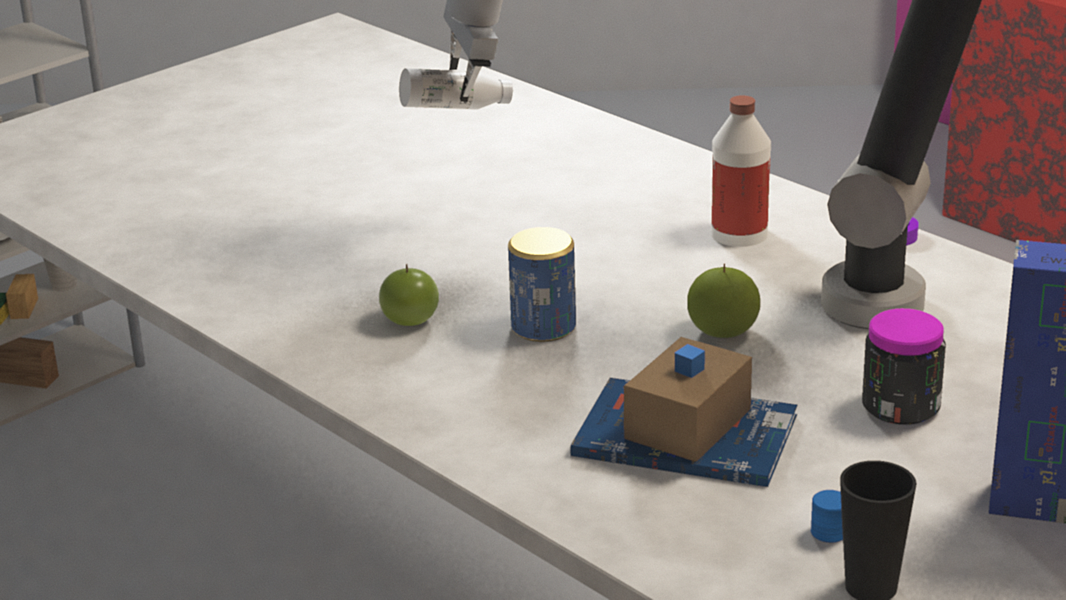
* **pixel (716, 197) z distance from camera:** 8 feet
* **measured depth of the box at (687, 402):** 6 feet
* **the cylinder at (826, 516) depth estimate:** 6 feet
* **lens-to-bottle at (740, 177) distance:** 7 feet
* **point-to-point distance the cup at (874, 526)–pixel (942, 77):** 2 feet
* **additional distance pixel (748, 224) beyond pixel (889, 592):** 2 feet
* **less depth (the cup at (874, 526) vs pixel (1003, 177)):** the cup at (874, 526)
* **distance from camera to pixel (216, 570):** 10 feet
